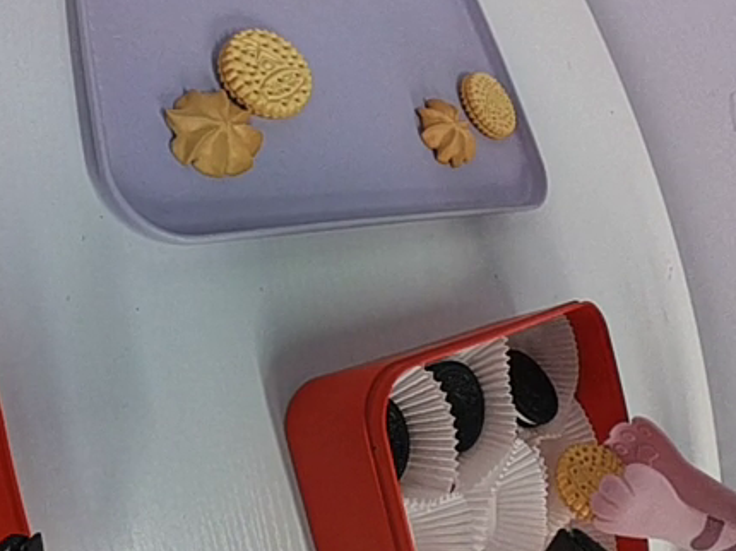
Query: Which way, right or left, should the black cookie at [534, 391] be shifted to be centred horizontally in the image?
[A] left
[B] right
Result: [A] left
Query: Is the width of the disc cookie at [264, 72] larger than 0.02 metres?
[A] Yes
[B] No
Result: [A] Yes
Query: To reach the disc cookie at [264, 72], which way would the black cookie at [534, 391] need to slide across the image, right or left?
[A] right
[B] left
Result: [B] left
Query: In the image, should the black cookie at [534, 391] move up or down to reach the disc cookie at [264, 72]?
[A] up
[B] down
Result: [A] up
